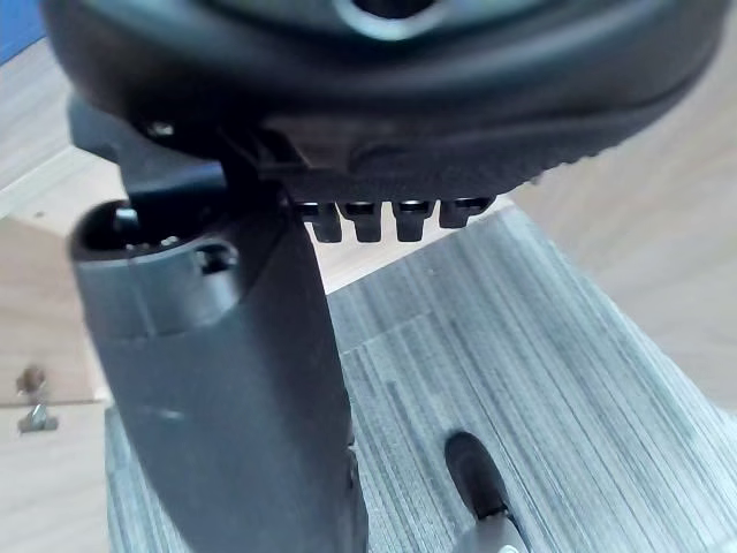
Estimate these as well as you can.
- How long would a straight line from the surface at [294, 341] to the surface at [374, 310] be? Reply in plain English.
- Estimated: 58.2 centimetres.
- How long would a straight line from the surface at [632, 194] to the surface at [420, 493] be? Reply in plain English.
- Estimated: 51.2 centimetres.
- How long would a straight line from the surface at [531, 414] to the surface at [346, 441] be? Reply in plain English.
- Estimated: 56.1 centimetres.
- Depth of the surface at [294, 341] from the viewer? Reply in plain English.
- About 6.2 centimetres from the camera.
- Depth-wise, how much farther is the surface at [531, 414] than the surface at [346, 441]? Reply in plain English.
- by 47.0 centimetres
- Need depth of the surface at [533, 331] from the camera. Reply in plain English.
- Looks like 57.4 centimetres.
- For this image, determine the depth of the surface at [374, 310]. Reply in plain English.
- It's 64.2 centimetres away.
- distance from camera to the surface at [632, 194]? Reply in plain English.
- I'd say 33.8 centimetres.
